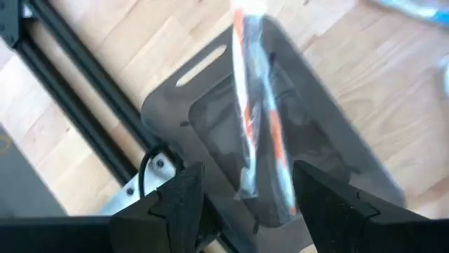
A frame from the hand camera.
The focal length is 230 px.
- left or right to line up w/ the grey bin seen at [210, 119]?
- For the grey bin seen at [210, 119], it's left.
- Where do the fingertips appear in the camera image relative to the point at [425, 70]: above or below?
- The fingertips appear below the point at [425, 70] in the camera image.
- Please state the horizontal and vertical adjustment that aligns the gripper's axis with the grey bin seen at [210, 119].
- Go 2.9 centimeters to the left and 2.7 centimeters down.
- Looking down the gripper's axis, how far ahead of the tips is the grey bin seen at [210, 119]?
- 16.0 centimeters from the fingertips.
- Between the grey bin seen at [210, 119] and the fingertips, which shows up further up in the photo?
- The grey bin seen at [210, 119] is further up in the photo.
